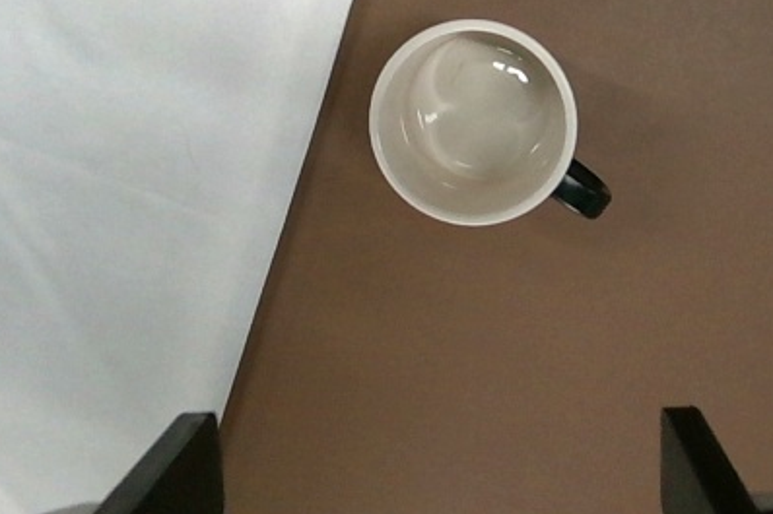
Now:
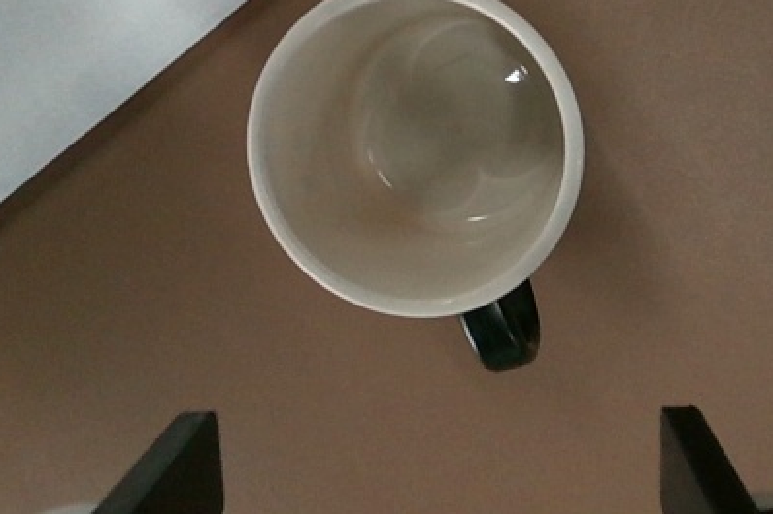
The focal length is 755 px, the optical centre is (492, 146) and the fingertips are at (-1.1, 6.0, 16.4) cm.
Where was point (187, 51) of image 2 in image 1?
[312, 137]
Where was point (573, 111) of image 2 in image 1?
[542, 49]
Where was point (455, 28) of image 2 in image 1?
[446, 52]
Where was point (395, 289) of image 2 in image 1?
[508, 205]
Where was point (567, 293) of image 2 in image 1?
[611, 161]
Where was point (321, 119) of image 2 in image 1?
[406, 149]
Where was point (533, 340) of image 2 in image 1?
[603, 187]
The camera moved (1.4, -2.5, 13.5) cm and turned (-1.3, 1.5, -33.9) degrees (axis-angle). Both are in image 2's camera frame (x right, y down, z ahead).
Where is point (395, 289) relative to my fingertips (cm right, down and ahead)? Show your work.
Match in image 1: (508, 205)
Lens distortion: small
With the camera's turn undone = (508, 205) rotated by (1.3, -1.5, 33.9) degrees = (459, 182)
Parallax in y = 182 − 289 = -107 px
Pixels from centre = 182 − 146 = 36 px
Depth = (focal length × move down − pixels from centre × move ahead) ÷ parallax = (755 × (-2.5) − 36 × 13.5) ÷ (-107) = (-1887.5 − 486) ÷ (-107) = -2373.5 ÷ (-107) = 22.2 cm
Right of the camera = (x − centre x) × depth ÷ focal length = (395 − 492) × 22.2 ÷ 755 = -2.9 cm
Down from the camera = (y − centre y) × depth ÷ focal length = (289 − 146) × 22.2 ÷ 755 = 4.2 cm
From the fingertips = (right, down, depth) − fingertips = (-2.9, 4.2, 22.2) − (-1.1, 6.0, 16.4) = (-1.8, -1.8, 5.8) cm
Would the fingertips close on that exact spot? no
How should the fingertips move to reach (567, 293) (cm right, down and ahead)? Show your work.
Match in image 1: (611, 161)
Lens distortion: small
With the camera's turn undone = (611, 161) rotated by (1.3, -1.5, 33.9) degrees = (568, 203)
Parallax in y = 203 − 293 = -90 px
Pixels from centre = 203 − 146 = 57 px
Depth = (focal length × move down − pixels from centre × move ahead) ÷ parallax = (755 × (-2.5) − 57 × 13.5) ÷ (-90) = (-1887.5 − 769.5) ÷ (-90) = -2657 ÷ (-90) = 29.5 cm
Right of the camera = (x − centre x) × depth ÷ focal length = (567 − 492) × 29.5 ÷ 755 = 2.9 cm
Down from the camera = (y − centre y) × depth ÷ focal length = (293 − 146) × 29.5 ÷ 755 = 5.7 cm
From the fingertips = (right, down, depth) − fingertips = (2.9, 5.7, 29.5) − (-1.1, 6.0, 16.4) = (4.0, -0.3, 13.1) cm
Would the fingertips close on that exact spot? no
